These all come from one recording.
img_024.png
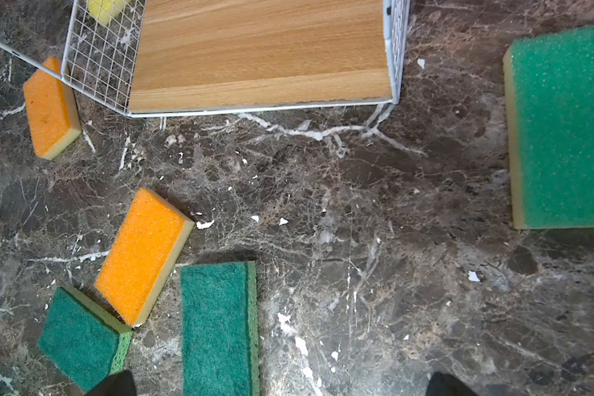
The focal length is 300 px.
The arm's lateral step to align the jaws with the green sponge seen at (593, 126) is 190 millimetres to the right.
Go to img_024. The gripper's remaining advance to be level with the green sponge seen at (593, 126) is 125 millimetres.
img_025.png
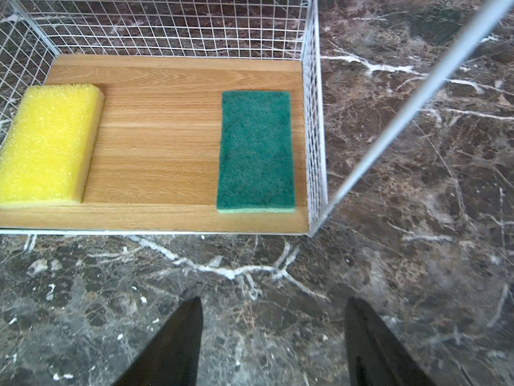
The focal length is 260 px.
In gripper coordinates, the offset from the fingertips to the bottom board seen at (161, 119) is 120 millimetres to the left, 4 millimetres up and 204 millimetres forward.
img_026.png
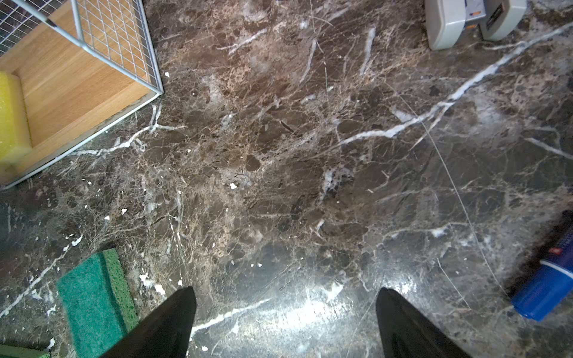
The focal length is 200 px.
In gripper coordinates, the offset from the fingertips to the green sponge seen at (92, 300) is 216 millimetres to the left, 122 millimetres down and 82 millimetres forward.
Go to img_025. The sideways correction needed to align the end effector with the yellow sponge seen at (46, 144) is 212 millimetres to the left.
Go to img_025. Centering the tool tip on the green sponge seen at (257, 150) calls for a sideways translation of 15 millimetres to the left.
